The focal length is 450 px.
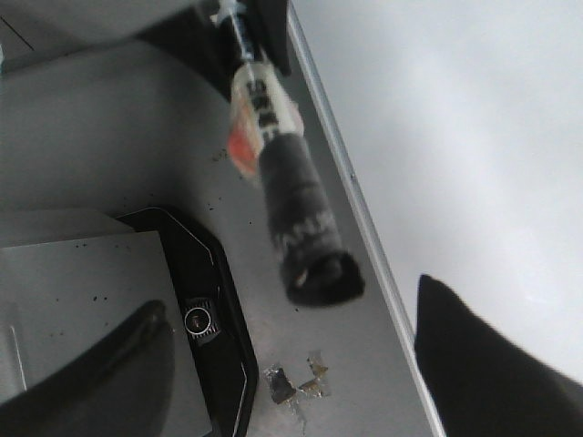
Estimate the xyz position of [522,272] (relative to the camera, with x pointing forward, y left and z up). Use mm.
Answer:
(283, -146, -40)

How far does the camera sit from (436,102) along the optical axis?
0.314 meters

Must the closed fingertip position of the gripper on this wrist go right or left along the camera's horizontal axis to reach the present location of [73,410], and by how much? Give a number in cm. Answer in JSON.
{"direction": "left", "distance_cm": 3.5}

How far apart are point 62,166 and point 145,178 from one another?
0.667 feet

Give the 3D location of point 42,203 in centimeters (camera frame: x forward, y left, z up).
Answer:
(108.3, 58.9, 1.1)

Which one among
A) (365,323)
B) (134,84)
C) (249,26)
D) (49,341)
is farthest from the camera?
(134,84)

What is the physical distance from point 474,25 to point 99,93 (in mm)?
1054

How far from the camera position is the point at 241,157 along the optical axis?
17.5cm

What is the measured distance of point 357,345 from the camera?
104.7 cm

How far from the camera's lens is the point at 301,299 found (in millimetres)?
138

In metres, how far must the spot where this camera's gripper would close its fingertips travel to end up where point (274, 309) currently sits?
0.962

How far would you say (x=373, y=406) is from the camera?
1.028 meters

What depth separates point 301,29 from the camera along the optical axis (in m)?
0.421

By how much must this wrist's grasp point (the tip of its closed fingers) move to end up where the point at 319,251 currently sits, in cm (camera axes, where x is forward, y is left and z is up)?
(1.7, -0.6, 1.9)

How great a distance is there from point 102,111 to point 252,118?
1.092 metres

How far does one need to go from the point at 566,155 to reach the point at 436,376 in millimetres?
206

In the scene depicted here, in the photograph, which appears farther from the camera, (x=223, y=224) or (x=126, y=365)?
(x=223, y=224)

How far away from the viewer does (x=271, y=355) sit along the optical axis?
103.9 cm

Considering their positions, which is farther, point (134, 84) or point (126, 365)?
point (134, 84)

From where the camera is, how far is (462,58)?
0.294 metres

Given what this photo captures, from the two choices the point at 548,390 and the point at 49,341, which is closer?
the point at 548,390

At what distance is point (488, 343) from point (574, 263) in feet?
0.697

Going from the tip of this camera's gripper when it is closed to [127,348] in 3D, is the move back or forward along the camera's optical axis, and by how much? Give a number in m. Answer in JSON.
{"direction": "back", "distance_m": 0.029}

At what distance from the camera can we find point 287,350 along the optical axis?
41.00 inches

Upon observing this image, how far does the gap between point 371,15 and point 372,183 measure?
0.131 m

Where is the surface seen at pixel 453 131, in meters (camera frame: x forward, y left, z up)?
(0.307, -0.112, 0.052)

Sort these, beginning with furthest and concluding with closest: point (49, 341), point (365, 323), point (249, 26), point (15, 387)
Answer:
point (365, 323) > point (49, 341) > point (15, 387) > point (249, 26)
